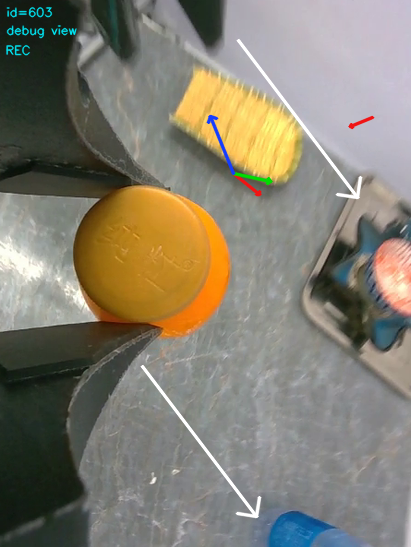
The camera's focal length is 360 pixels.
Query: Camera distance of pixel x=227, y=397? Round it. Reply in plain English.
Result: The depth of pixel x=227, y=397 is 45 cm.
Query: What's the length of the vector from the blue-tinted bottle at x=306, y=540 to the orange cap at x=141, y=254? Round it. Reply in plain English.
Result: A string stretched from the blue-tinted bottle at x=306, y=540 to the orange cap at x=141, y=254 would measure 35 cm.
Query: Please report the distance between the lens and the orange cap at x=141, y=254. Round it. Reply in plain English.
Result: The camera depth at the orange cap at x=141, y=254 is 11 cm.
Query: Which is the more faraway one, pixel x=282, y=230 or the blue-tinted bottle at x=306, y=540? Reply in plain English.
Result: Between pixel x=282, y=230 and the blue-tinted bottle at x=306, y=540, the one lying at greater depth is pixel x=282, y=230.
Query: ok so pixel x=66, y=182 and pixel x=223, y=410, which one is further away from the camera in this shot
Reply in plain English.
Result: Ranking pixel x=66, y=182 and pixel x=223, y=410 by depth, the farther comes out as pixel x=223, y=410.
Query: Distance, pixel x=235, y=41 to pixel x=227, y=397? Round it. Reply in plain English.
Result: The distance of pixel x=235, y=41 from pixel x=227, y=397 is about 61 cm.
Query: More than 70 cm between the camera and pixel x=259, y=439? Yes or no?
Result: No.
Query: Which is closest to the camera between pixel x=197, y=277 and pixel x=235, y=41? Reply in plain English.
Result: For pixel x=197, y=277 versus pixel x=235, y=41, closer to the camera is pixel x=197, y=277.
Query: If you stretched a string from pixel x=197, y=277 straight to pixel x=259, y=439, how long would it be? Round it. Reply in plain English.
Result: The actual distance between pixel x=197, y=277 and pixel x=259, y=439 is close to 40 cm.
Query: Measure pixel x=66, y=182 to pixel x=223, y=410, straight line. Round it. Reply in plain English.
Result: Pixel x=66, y=182 and pixel x=223, y=410 sit about 40 cm from each other.
